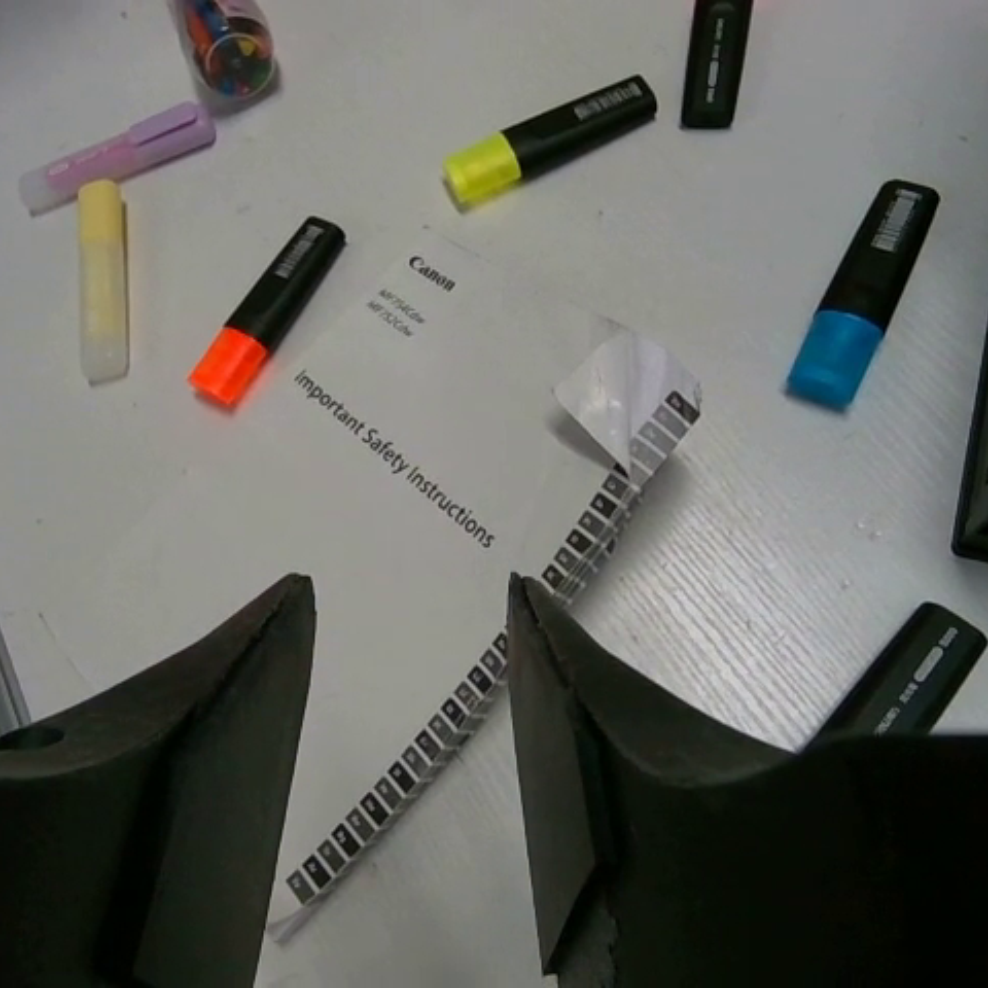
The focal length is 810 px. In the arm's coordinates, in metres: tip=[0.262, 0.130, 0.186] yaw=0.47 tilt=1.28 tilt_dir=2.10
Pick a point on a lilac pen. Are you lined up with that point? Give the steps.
Lilac pen: at (175, 132)
Where the gripper would land if lowered straight down: (520, 718)
Error right in the picture ≈ -0.180 m
Error up in the picture ≈ 0.318 m
Picture right, in the arm's axes = (cos(yaw), sin(yaw)) = (cos(0.47), sin(0.47)) = (0.892, 0.453)
Picture up, in the arm's axes = (-sin(yaw), cos(yaw)) = (-0.453, 0.892)
Move = error right × picture right + error up × picture up = -0.180 × (0.892, 0.453) + 0.318 × (-0.453, 0.892) = (-0.305, 0.202) m
Target = tip + move = (0.262, 0.130) + (-0.305, 0.202) = (-0.043, 0.332) m
Distance to move = √((-0.305)² + 0.202²) = 0.366 m
Lined up (within 0.02 m)? 0.366 ≥ 0.02, so no
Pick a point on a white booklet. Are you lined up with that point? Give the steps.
White booklet: at (416, 464)
Where the gripper would land if lowered straight down: (520, 718)
Error right in the picture ≈ -0.040 m
Error up in the picture ≈ 0.105 m
Picture right, in the arm's axes = (cos(yaw), sin(yaw)) = (cos(0.47), sin(0.47)) = (0.892, 0.453)
Picture up, in the arm's axes = (-sin(yaw), cos(yaw)) = (-0.453, 0.892)
Move = error right × picture right + error up × picture up = -0.040 × (0.892, 0.453) + 0.105 × (-0.453, 0.892) = (-0.083, 0.076) m
Target = tip + move = (0.262, 0.130) + (-0.083, 0.076) = (0.179, 0.206) m
Distance to move = √((-0.083)² + 0.076²) = 0.113 m
Lined up (within 0.02 m)? 0.113 ≥ 0.02, so no
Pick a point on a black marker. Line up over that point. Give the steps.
Black marker: at (719, 31)
Where the gripper would land if lowered straight down: (520, 718)
Error right in the picture ≈ 0.108 m
Error up in the picture ≈ 0.315 m
Picture right, in the arm's axes = (cos(yaw), sin(yaw)) = (cos(0.47), sin(0.47)) = (0.892, 0.453)
Picture up, in the arm's axes = (-sin(yaw), cos(yaw)) = (-0.453, 0.892)
Move = error right × picture right + error up × picture up = 0.108 × (0.892, 0.453) + 0.315 × (-0.453, 0.892) = (-0.046, 0.330) m
Target = tip + move = (0.262, 0.130) + (-0.046, 0.330) = (0.216, 0.460) m
Distance to move = √((-0.046)² + 0.330²) = 0.333 m
Lined up to begin with (within 0.02 m)? 0.333 ≥ 0.02, so no
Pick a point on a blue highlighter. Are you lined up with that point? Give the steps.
Blue highlighter: at (861, 299)
Where the gripper would land if lowered straight down: (520, 718)
Error right in the picture ≈ 0.145 m
Error up in the picture ≈ 0.157 m
Picture right, in the arm's axes = (cos(yaw), sin(yaw)) = (cos(0.47), sin(0.47)) = (0.892, 0.453)
Picture up, in the arm's axes = (-sin(yaw), cos(yaw)) = (-0.453, 0.892)
Move = error right × picture right + error up × picture up = 0.145 × (0.892, 0.453) + 0.157 × (-0.453, 0.892) = (0.058, 0.206) m
Target = tip + move = (0.262, 0.130) + (0.058, 0.206) = (0.320, 0.336) m
Distance to move = √(0.058² + 0.206²) = 0.214 m
Lined up (within 0.02 m)? 0.214 ≥ 0.02, so no
